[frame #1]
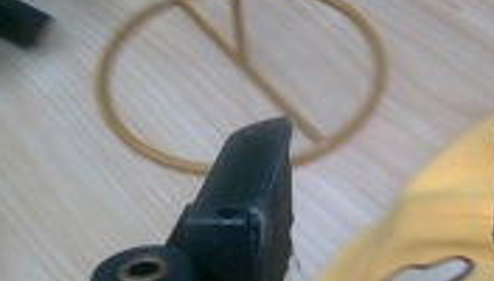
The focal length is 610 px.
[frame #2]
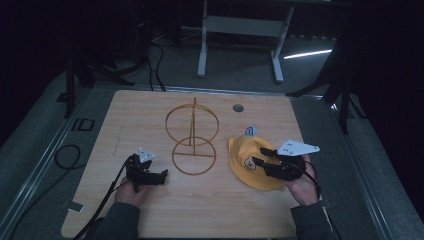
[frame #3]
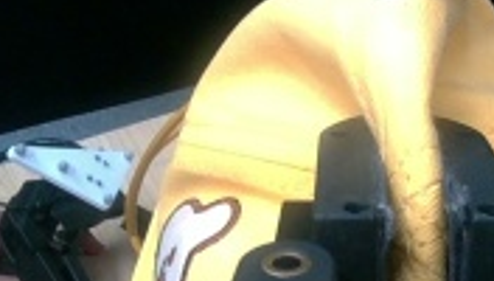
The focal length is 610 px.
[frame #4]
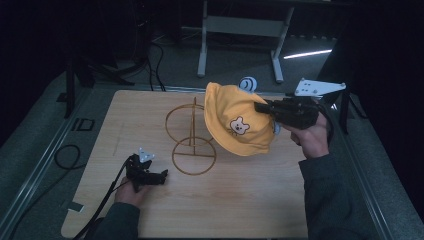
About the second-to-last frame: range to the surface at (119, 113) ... 172.7 cm
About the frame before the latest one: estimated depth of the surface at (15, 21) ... 149.1 cm
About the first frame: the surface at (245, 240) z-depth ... 7.2 cm
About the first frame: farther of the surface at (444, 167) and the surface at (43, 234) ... the surface at (43, 234)
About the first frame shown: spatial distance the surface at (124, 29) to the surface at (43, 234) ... 14.5 cm
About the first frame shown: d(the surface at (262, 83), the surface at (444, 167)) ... 16.3 cm
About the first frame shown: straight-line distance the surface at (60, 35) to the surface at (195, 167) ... 14.0 cm
